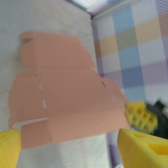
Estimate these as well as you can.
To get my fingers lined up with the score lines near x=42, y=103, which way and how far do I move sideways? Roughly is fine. Left 4 centimeters.
